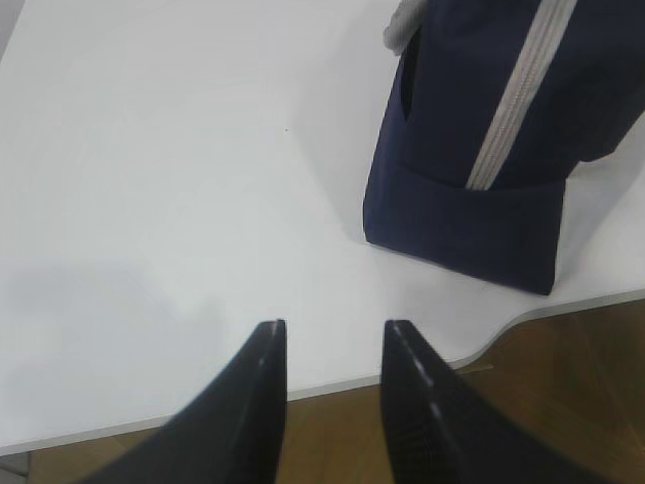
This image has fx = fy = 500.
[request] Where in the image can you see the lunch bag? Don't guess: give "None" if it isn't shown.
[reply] 488,149
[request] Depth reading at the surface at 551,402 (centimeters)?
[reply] The surface at 551,402 has a depth from the camera of 110.2 cm.
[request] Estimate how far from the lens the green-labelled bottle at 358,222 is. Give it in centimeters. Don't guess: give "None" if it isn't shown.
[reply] None
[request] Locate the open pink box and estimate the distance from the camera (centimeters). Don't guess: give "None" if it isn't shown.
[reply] None
